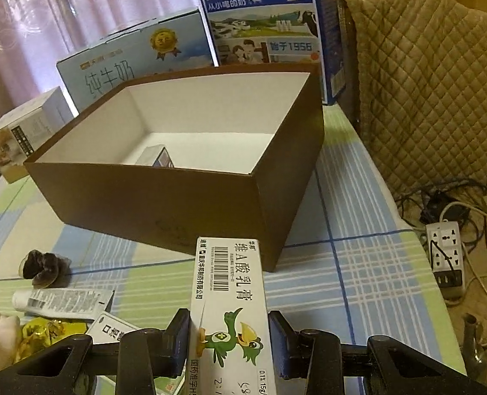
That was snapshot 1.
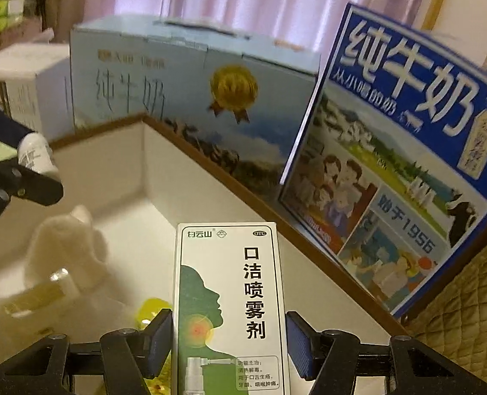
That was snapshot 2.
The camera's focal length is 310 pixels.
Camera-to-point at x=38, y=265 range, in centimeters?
24.6

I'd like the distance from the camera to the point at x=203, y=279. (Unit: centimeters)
13.8

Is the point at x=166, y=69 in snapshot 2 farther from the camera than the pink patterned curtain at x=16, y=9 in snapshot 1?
no

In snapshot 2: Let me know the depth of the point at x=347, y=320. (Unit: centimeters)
21.7

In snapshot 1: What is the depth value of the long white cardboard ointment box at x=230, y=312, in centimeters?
12.4

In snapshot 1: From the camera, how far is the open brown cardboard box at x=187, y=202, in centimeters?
27.1

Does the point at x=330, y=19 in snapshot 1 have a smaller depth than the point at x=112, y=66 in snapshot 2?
no

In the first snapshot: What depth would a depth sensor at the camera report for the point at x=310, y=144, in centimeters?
37.5

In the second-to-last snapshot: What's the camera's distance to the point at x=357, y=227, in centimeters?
31.9

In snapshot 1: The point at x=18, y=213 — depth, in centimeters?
49.4

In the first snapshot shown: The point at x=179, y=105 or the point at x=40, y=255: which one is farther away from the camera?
point at x=179, y=105

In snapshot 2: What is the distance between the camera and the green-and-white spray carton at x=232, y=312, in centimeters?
13.0

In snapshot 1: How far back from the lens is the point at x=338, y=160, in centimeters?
41.1

